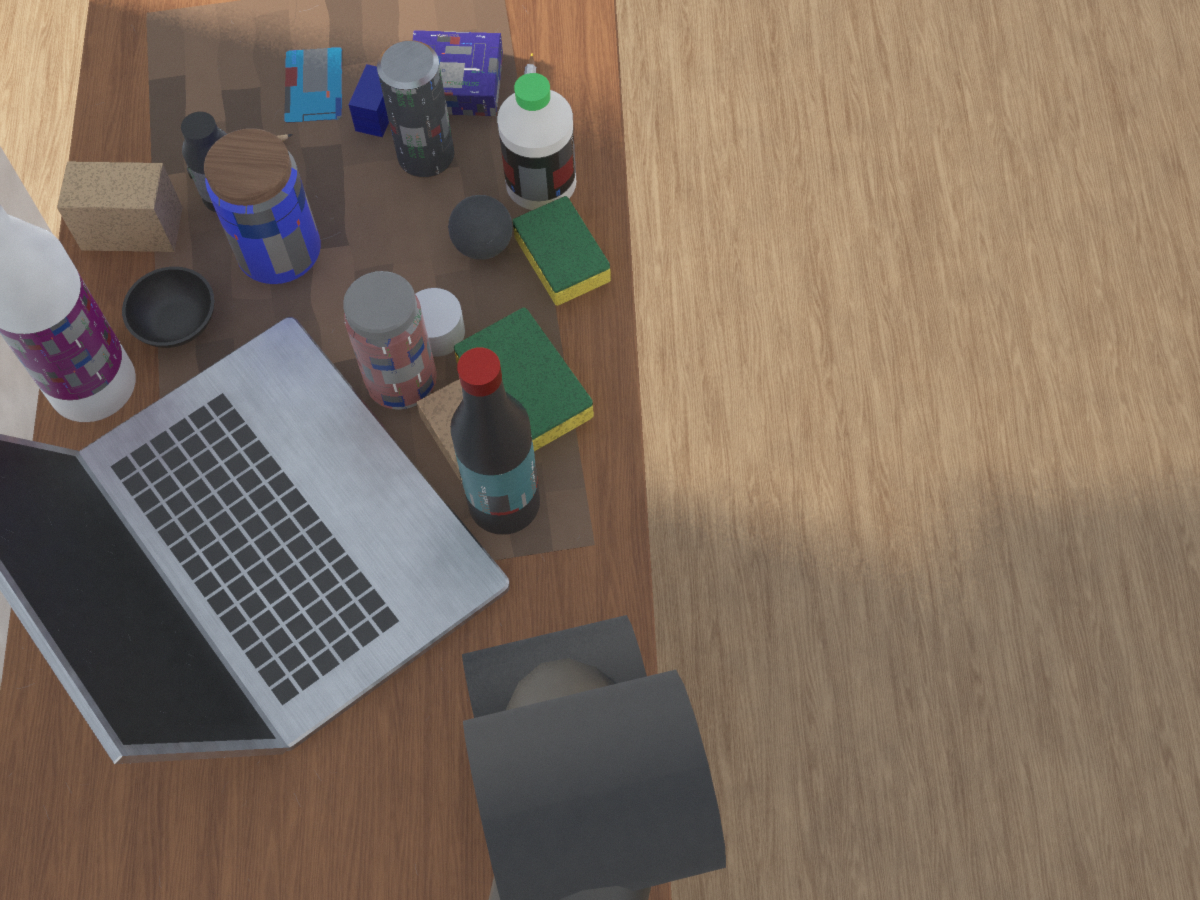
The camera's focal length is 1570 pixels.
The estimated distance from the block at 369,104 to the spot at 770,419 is 1.0 m.
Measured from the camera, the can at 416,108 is 1.4 m away.
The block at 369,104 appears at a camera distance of 1.4 m.
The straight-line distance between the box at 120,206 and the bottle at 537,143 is 0.4 m.
